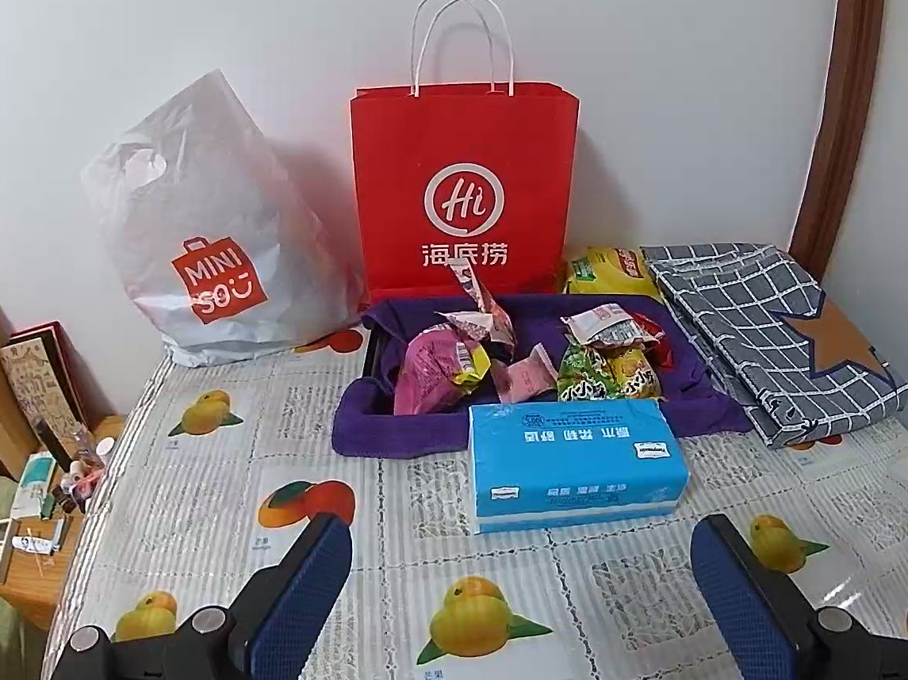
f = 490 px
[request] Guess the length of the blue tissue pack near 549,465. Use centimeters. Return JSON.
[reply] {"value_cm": 15.4}
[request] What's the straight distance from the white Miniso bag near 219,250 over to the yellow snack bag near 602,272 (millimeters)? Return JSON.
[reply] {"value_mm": 457}
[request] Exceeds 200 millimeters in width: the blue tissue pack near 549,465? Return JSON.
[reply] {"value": false}
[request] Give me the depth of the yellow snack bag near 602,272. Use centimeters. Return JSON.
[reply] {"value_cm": 61.2}
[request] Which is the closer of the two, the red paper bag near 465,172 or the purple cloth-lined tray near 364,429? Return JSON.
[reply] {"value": "purple cloth-lined tray"}
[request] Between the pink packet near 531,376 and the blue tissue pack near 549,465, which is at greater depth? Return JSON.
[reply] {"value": "pink packet"}
